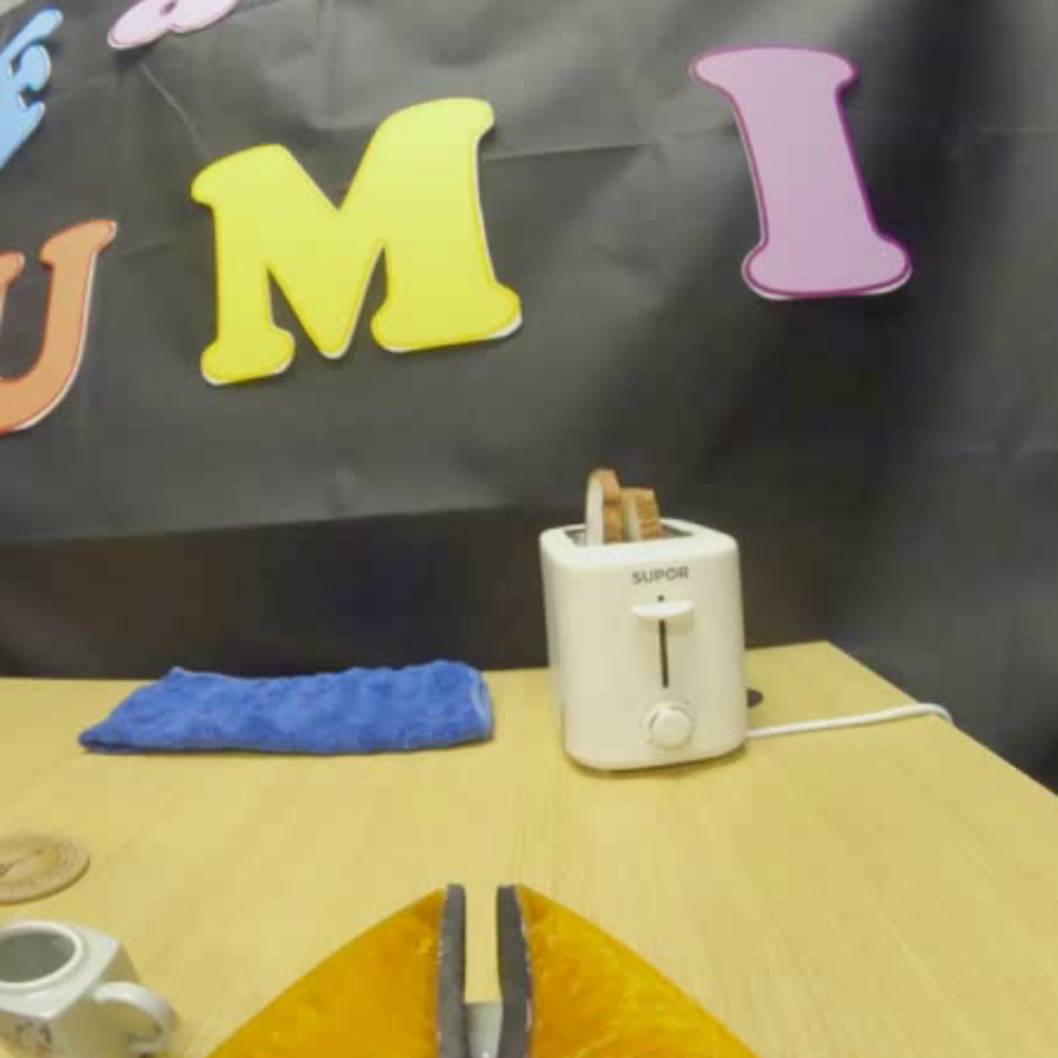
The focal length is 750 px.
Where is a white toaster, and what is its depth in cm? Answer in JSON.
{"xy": [638, 596], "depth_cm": 45.4}
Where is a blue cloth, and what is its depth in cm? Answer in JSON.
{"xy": [345, 709], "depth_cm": 60.8}
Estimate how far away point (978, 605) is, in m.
0.60
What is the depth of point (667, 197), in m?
0.61
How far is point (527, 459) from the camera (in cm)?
68.7
